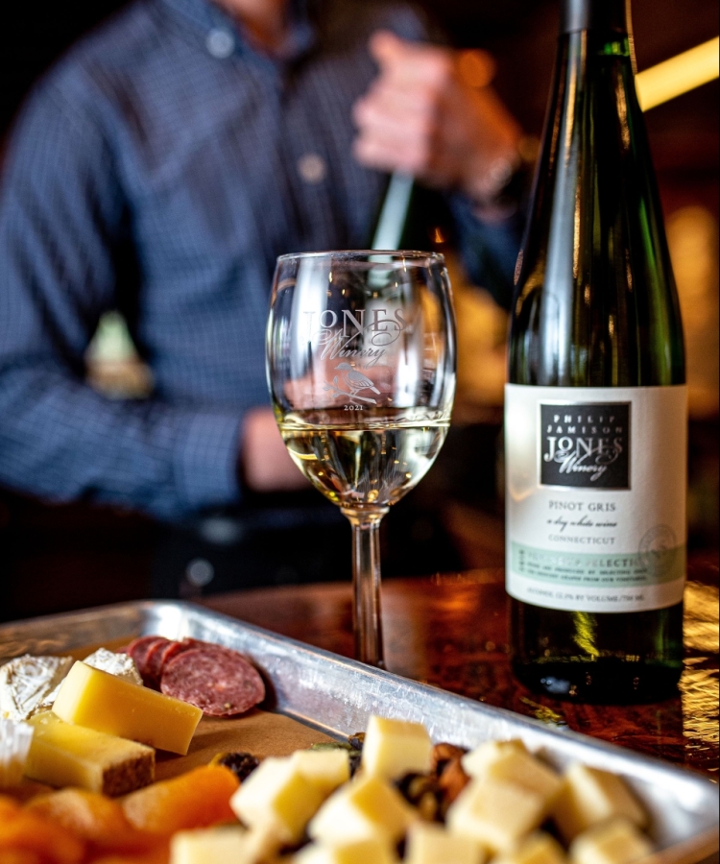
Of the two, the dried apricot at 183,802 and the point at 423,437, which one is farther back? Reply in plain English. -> Seen from the camera, of the dried apricot at 183,802 and the point at 423,437 the further one is the point at 423,437.
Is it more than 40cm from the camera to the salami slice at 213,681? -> yes
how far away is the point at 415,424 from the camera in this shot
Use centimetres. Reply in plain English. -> The picture puts the point at 415,424 at a depth of 58.5cm.
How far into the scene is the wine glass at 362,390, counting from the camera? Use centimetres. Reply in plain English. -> Along the camera's viewing axis, the wine glass at 362,390 is 57.4cm out.
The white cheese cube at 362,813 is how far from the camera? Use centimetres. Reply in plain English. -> In this image, the depth of the white cheese cube at 362,813 is roughly 41.0cm.
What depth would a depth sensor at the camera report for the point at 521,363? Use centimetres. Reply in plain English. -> The estimated depth of the point at 521,363 from the camera is 66.5cm.
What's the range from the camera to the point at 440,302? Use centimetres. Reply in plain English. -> Measured from the camera, the point at 440,302 is 59.2cm away.
